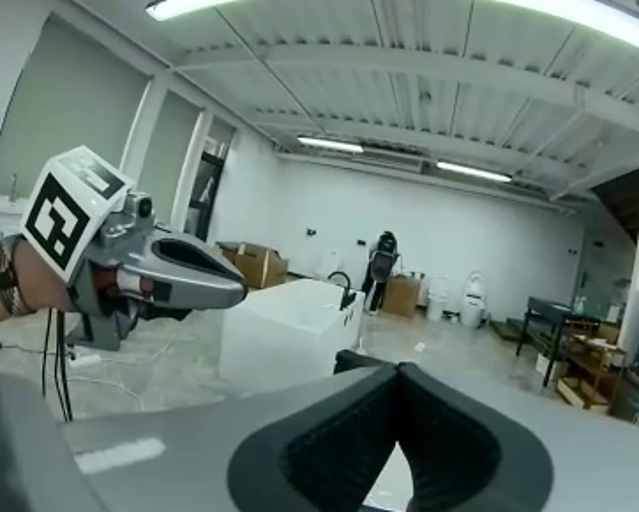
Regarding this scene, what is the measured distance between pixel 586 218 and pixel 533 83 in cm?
404.2

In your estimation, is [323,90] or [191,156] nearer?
[323,90]

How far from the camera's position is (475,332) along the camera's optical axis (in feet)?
13.02

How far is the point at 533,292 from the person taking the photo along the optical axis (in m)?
4.10

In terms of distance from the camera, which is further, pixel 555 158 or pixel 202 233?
pixel 202 233

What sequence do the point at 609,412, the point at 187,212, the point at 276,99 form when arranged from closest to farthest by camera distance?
the point at 609,412
the point at 276,99
the point at 187,212

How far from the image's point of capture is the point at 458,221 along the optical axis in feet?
14.98

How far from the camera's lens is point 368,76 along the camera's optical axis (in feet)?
8.62

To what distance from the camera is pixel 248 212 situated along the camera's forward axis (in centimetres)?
575.7

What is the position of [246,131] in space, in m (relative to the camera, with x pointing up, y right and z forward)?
(2.344, -1.495, 4.999)

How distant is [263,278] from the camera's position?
4.68 meters

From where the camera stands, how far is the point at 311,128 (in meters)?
4.28

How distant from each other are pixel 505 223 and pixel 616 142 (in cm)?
267.1

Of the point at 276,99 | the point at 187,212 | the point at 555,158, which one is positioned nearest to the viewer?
the point at 555,158

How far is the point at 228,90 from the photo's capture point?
12.919 feet

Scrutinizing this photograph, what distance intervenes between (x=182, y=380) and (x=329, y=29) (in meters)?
3.12

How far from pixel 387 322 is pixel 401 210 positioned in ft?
7.17

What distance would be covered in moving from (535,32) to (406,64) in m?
1.12

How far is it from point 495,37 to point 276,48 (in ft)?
7.18

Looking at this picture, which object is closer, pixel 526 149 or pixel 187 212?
pixel 526 149

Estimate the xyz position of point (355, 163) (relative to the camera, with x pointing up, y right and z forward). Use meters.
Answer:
(1.805, 0.650, 5.010)

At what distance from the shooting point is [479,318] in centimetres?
431.5

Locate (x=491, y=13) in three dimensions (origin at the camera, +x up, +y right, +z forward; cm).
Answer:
(172.8, 107.5, 117.6)
